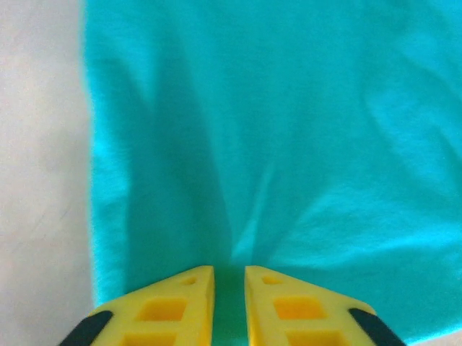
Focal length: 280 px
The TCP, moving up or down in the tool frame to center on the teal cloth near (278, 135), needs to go 3.9 centimeters up.
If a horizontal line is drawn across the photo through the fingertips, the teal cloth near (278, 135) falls above it.
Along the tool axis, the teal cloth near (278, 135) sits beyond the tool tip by 3.2 centimeters.
